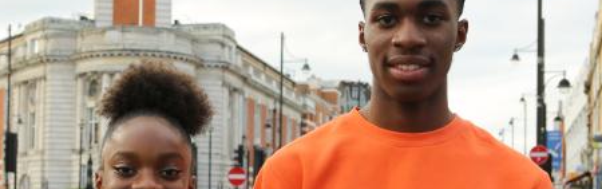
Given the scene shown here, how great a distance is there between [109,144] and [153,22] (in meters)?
74.8

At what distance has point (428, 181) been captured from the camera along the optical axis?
3398 millimetres

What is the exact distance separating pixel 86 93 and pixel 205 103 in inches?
2924

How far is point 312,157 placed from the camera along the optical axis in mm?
3487

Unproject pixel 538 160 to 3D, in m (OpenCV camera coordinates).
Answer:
(4.84, 1.34, 22.97)

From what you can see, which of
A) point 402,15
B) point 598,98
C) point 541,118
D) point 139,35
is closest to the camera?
point 402,15

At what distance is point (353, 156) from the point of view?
11.3 feet

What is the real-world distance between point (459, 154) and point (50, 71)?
3041 inches

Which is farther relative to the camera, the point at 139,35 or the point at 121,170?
the point at 139,35

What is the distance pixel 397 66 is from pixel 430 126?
250 mm

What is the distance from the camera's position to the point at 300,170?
3494mm

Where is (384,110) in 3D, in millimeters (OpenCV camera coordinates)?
(256, 49, 3450)

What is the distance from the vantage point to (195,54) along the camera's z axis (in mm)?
78990

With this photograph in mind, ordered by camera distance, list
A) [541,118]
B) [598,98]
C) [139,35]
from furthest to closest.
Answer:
[139,35]
[598,98]
[541,118]

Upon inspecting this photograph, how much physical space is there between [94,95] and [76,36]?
485cm

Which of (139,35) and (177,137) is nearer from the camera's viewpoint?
(177,137)

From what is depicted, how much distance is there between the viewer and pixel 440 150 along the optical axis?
3.43 m

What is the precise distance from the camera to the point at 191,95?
4076mm

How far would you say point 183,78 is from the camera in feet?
13.5

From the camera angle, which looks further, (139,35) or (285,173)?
(139,35)

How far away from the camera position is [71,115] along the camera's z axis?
78.7 m

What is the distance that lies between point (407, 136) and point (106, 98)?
1164 mm

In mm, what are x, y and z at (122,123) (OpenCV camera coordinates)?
(-622, 102, 3914)
